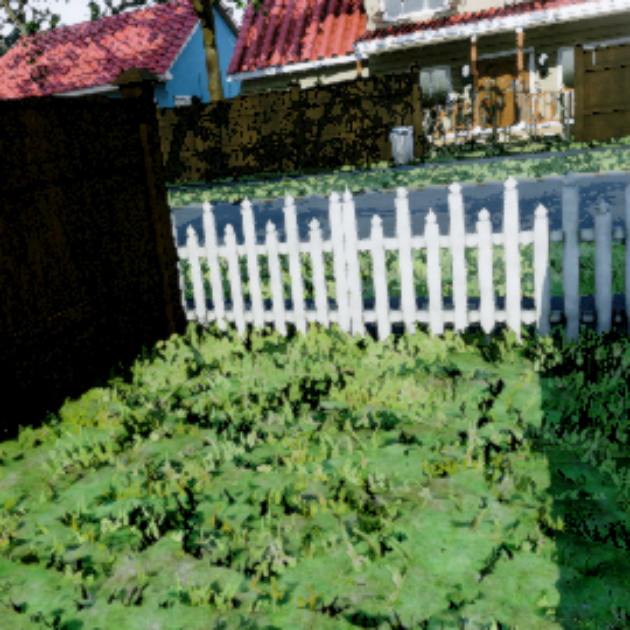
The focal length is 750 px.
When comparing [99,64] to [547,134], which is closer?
[547,134]

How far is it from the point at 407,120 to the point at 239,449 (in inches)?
730

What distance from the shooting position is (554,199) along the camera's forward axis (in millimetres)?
13233

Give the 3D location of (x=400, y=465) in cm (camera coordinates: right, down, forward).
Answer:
(39, 75, 389)

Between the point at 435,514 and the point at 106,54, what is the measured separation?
3042cm

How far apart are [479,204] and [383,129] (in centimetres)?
869

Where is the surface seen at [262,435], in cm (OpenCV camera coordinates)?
(-33, 68, 426)

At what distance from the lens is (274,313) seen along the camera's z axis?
6.34 metres

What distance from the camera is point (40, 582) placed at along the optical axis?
2.98m

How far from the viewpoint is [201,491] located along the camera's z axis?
3.71m

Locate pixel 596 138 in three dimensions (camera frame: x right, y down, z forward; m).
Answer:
(6.79, -4.43, 20.24)

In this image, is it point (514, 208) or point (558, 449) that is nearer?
point (558, 449)

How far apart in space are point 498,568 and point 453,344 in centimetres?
285

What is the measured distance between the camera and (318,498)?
141 inches

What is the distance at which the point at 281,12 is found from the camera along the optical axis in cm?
2789

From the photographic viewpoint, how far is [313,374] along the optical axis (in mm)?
5264

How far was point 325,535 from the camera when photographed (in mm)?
3269

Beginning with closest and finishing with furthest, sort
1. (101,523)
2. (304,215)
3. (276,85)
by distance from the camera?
1. (101,523)
2. (304,215)
3. (276,85)

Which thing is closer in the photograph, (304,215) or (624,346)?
(624,346)

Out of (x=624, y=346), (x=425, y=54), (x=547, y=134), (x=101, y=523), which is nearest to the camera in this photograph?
(x=101, y=523)

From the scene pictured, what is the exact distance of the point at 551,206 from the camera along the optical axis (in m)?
12.6

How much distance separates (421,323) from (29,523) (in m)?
3.60

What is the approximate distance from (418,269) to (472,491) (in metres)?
5.15
